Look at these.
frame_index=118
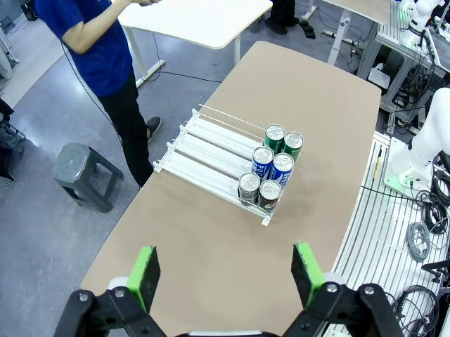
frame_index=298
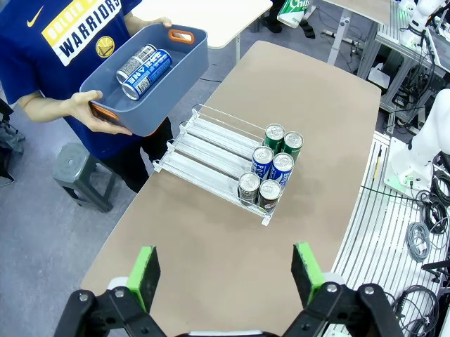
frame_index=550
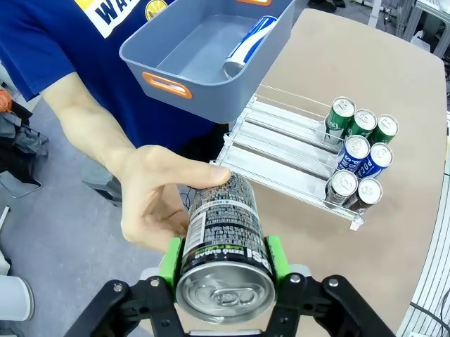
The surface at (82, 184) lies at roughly 1735 mm from the camera.
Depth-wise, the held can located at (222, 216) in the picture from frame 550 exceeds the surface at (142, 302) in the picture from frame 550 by 45 mm.
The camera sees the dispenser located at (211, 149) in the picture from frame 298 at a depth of 783 mm.
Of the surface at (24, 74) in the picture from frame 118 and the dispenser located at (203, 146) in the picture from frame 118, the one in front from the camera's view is the dispenser located at (203, 146) in the picture from frame 118.
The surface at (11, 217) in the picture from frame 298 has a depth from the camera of 1586 mm.
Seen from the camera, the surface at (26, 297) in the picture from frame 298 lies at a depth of 1295 mm.
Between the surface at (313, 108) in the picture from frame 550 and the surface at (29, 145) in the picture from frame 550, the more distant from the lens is the surface at (29, 145) in the picture from frame 550.
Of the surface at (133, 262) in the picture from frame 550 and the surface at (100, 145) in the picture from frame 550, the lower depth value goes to the surface at (100, 145) in the picture from frame 550.
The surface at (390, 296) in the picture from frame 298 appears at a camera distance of 665 mm.
